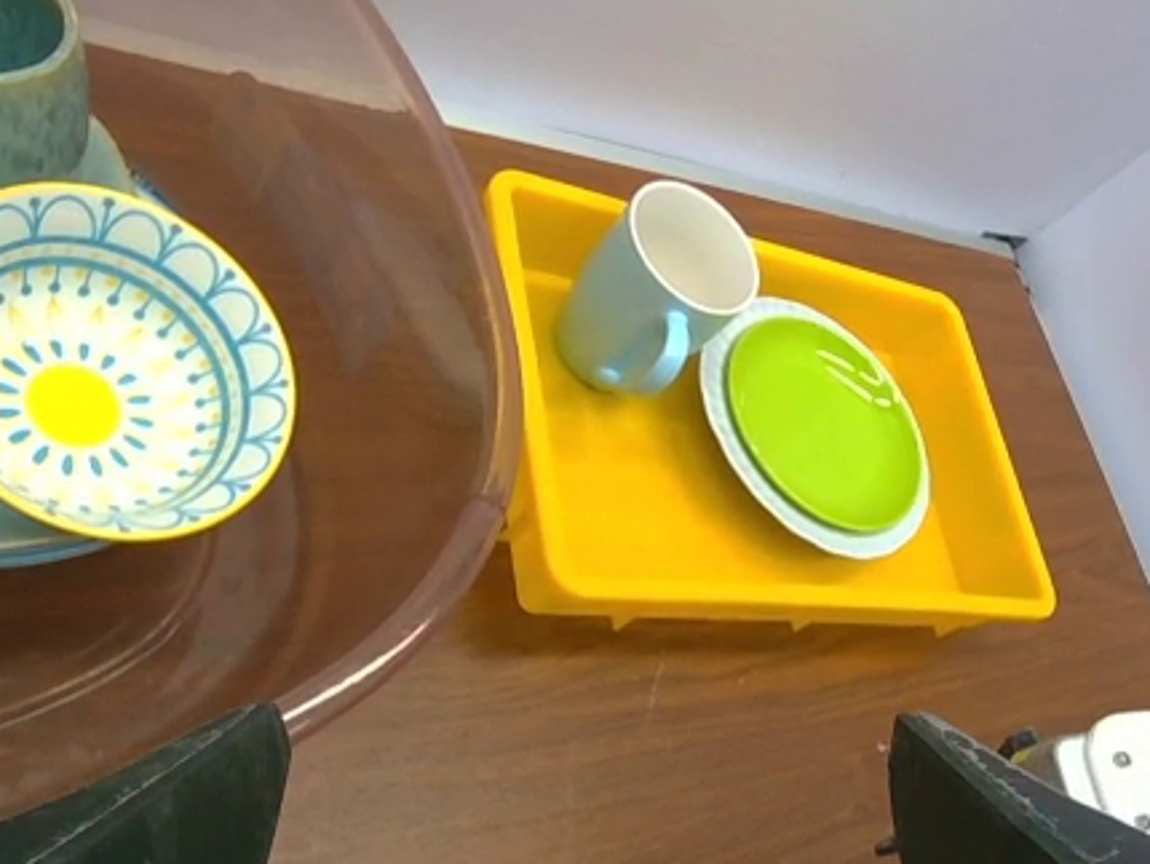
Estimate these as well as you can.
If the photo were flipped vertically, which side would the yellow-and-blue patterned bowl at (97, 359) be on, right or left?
Left
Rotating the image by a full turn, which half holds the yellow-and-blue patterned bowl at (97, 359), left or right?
Left
